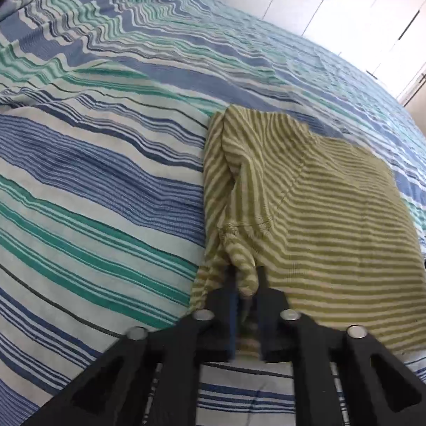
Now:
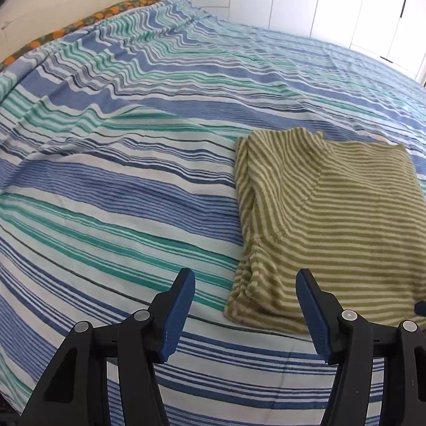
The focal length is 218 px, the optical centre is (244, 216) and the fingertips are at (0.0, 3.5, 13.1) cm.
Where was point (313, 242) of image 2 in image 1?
[295, 243]
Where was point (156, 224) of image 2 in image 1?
[95, 207]
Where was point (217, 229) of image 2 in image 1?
[172, 222]
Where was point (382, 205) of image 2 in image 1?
[369, 207]
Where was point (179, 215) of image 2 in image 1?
[126, 199]
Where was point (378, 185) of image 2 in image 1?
[364, 186]
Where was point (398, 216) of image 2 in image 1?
[385, 220]
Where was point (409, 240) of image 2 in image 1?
[399, 245]
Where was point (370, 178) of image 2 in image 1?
[355, 178]
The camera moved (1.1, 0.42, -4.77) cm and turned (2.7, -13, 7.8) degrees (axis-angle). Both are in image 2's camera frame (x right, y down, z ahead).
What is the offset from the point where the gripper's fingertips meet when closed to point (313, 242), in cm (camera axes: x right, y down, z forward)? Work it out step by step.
Same point in image 1: (295, 243)
Lens distortion: small
Without the rotation = (295, 243) rotated by (-2.7, 13, -7.8) degrees = (356, 245)
Disparity in x = 356 − 313 = 43 px
Pixels from centre = 356 − 244 = 112 px
Depth = (focal length × move right − pixels from centre × move ahead) / disparity = (218 × 1.1 − 112 × (-4.77)) / 43 = (239.8 − (-534.24)) / 43 = 774.04 / 43 = 18.0 cm
Right of the camera ≈ 6.0 cm
Down from the camera ≈ 2.3 cm
Offset = (right, down, depth) − fingertips = (6.0, 2.3, 18.0) − (0.0, 3.5, 13.1) = (6.0, -1.2, 4.9) cm
Between the fingers? no
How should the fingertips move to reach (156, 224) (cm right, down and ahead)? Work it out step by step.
Same point in image 1: (95, 207)
Lens distortion: too large to triangulate
Depth by eye ≈ 19.2 cm
Right of the camera ≈ -8.3 cm
Down from the camera ≈ 0.7 cm
Offset = (right, down, depth) − fingertips = (-8.3, 0.7, 19.2) − (0.0, 3.5, 13.1) = (-8.3, -2.8, 6.1) cm
Between the fingers? no
